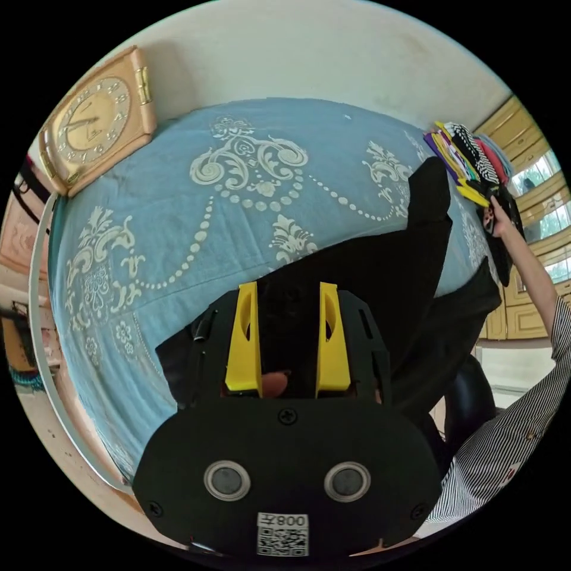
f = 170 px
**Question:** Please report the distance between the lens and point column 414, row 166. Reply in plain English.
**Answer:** The distance from the camera to point column 414, row 166 is 34.5cm.

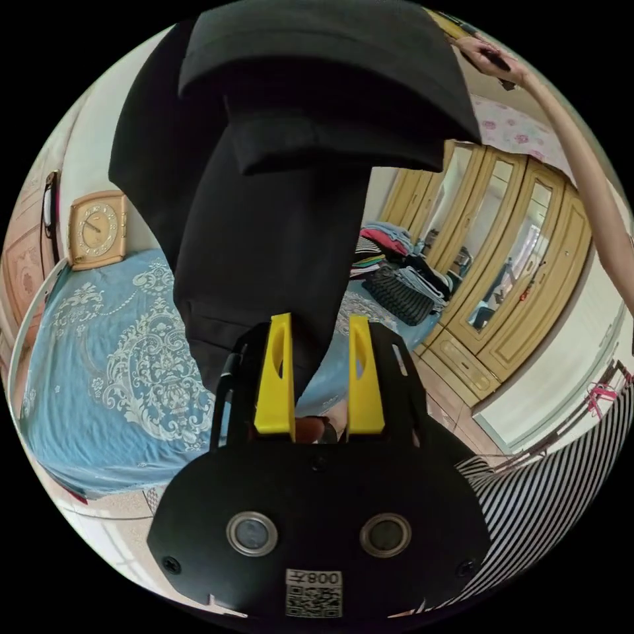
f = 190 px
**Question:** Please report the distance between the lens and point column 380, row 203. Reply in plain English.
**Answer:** The distance from the camera to point column 380, row 203 is 144.9cm.

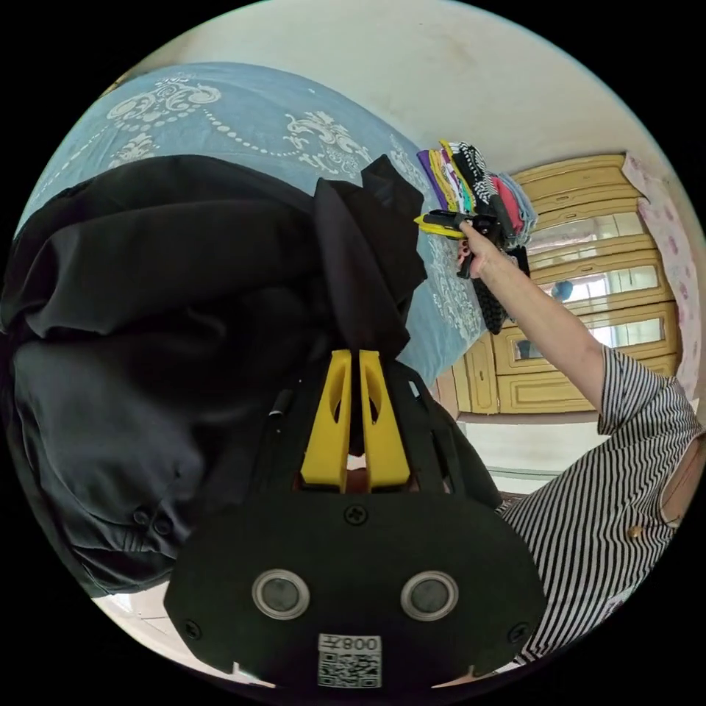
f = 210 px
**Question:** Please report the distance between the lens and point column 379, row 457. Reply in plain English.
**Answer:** The distance from the camera to point column 379, row 457 is 6.8cm.

